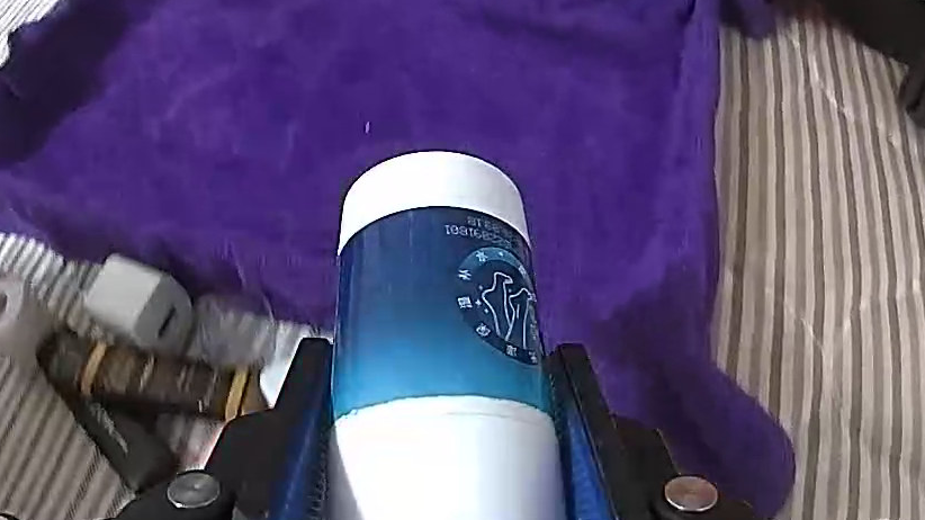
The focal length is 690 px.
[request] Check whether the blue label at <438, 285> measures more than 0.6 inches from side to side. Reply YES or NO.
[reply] YES
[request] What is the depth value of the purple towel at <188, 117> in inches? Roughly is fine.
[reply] About 12 inches
